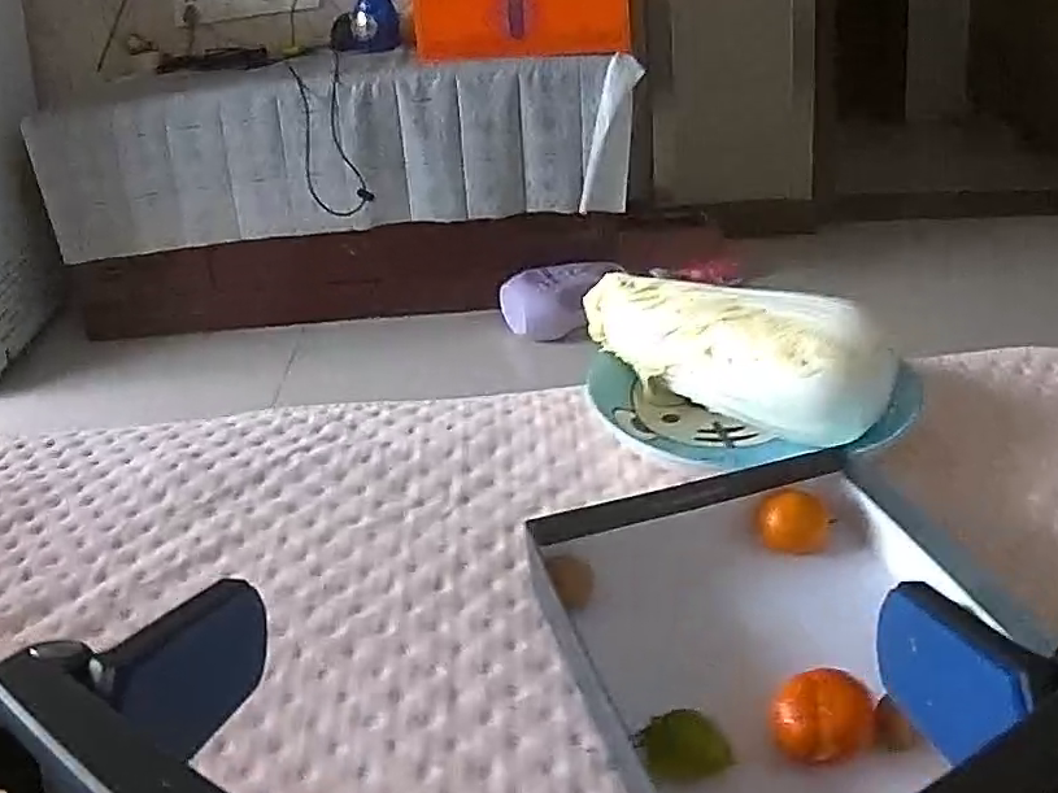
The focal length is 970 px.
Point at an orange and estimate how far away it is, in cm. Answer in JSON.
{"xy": [824, 707], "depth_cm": 34.1}
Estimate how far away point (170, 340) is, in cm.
188.9
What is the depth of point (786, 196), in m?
2.307
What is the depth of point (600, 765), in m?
0.365
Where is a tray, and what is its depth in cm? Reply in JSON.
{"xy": [702, 619], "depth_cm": 43.5}
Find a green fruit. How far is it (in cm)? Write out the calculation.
Pixel: (680, 743)
Endpoints: (645, 766), (720, 729)
Span in the image = sqrt((720 - 645)^2 + (766 - 729)^2) = 84 px
True span ≈ 3.1 cm
Depth = focal length * true span / span in the image = 970 * 3.1 / 84 = 35.8 cm
